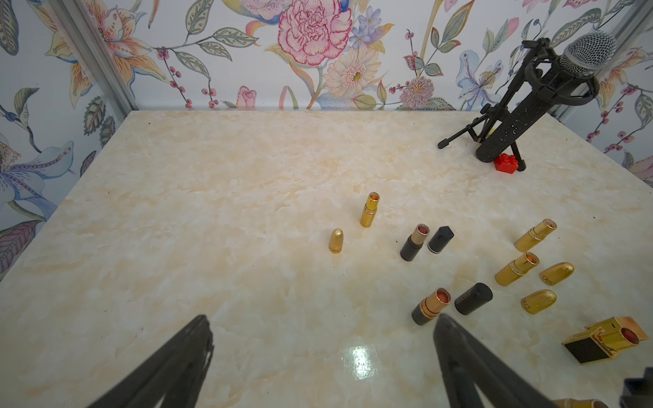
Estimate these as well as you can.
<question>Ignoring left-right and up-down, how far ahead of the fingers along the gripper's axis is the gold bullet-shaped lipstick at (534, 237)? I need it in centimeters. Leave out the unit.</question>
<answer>21.4</answer>
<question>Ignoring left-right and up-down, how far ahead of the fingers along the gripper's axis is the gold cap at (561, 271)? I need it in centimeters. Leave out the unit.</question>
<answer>17.1</answer>
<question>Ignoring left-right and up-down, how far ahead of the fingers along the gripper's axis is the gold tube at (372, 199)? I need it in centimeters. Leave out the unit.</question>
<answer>23.5</answer>
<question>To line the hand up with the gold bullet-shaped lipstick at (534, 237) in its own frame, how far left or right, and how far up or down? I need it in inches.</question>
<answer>12.2 right / 4.4 down</answer>
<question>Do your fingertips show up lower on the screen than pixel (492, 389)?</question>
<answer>no</answer>
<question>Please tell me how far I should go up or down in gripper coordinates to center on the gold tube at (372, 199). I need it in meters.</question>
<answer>0.063 down</answer>
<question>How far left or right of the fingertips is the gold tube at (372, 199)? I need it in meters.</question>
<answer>0.072 right</answer>
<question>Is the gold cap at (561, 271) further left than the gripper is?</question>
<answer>no</answer>
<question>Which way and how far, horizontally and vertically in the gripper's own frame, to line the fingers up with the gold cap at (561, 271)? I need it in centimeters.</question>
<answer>32.0 right / 13.3 down</answer>
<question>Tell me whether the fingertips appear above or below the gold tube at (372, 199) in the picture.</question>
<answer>below</answer>
